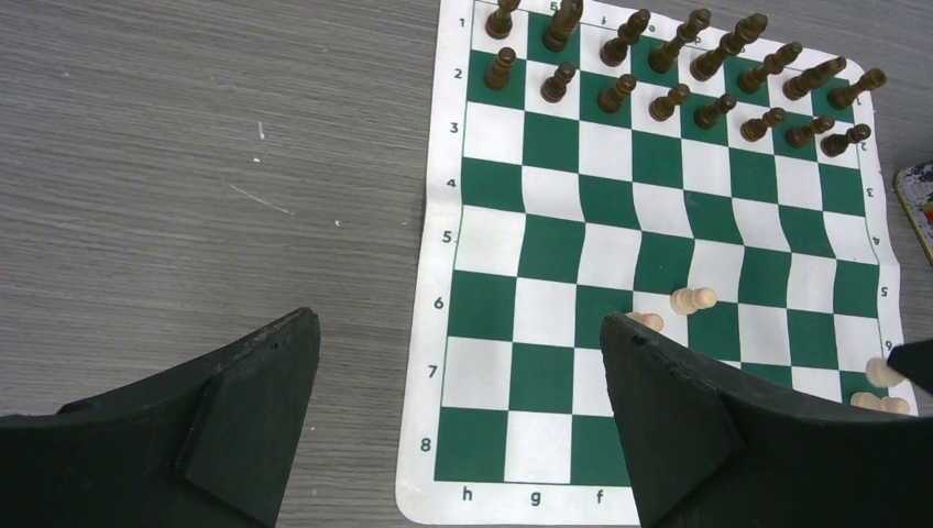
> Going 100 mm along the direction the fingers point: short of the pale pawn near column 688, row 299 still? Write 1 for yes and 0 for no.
0
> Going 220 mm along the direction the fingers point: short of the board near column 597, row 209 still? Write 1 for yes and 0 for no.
0
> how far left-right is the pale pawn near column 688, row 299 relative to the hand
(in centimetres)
Right: 13.3 cm
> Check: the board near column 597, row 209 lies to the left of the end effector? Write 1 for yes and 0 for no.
0
